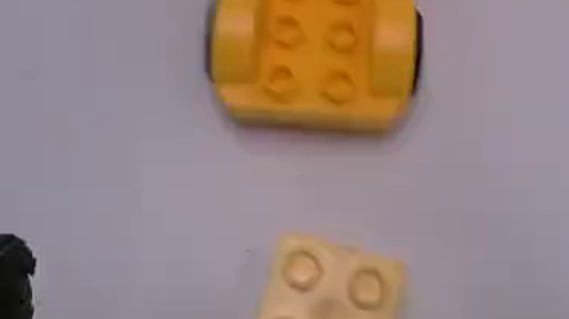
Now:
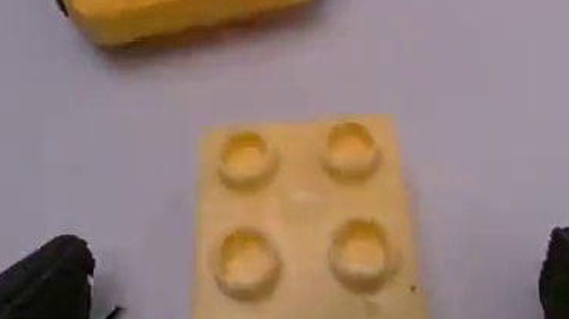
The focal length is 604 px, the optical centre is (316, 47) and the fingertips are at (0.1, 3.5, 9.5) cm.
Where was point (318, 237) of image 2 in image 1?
out of view
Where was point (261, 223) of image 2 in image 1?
out of view
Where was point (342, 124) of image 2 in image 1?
[368, 267]
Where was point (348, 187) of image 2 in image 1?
[359, 313]
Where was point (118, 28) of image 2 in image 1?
[248, 114]
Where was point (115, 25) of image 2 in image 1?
[246, 112]
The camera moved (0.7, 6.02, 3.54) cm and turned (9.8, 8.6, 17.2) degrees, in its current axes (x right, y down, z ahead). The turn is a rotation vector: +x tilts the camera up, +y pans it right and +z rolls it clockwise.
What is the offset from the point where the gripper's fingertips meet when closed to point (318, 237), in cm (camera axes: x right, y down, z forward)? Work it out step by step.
Match in image 1: out of view, so can't triangulate
Depth ≈ 8.8 cm
Right of the camera = (x − centre x) × depth ÷ focal length = (318 − 316) × 8.8 ÷ 604 = 0.0 cm
Down from the camera = (y − centre y) × depth ÷ focal length = (237 − 47) × 8.8 ÷ 604 = 2.8 cm
Offset = (right, down, depth) − fingertips = (0.0, 2.8, 8.8) − (0.1, 3.5, 9.5) = (-0.1, -0.7, -0.7) cm
If I closed now, would that point be between the fingertips? yes
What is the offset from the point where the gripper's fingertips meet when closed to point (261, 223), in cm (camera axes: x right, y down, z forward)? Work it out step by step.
Match in image 1: out of view, so can't triangulate
Depth ≈ 9.0 cm
Right of the camera = (x − centre x) × depth ÷ focal length = (261 − 316) × 9.0 ÷ 604 = -0.8 cm
Down from the camera = (y − centre y) × depth ÷ focal length = (223 − 47) × 9.0 ÷ 604 = 2.6 cm
Offset = (right, down, depth) − fingertips = (-0.8, 2.6, 9.0) − (0.1, 3.5, 9.5) = (-0.9, -0.9, -0.5) cm
If I closed now, would that point be between the fingertips? yes
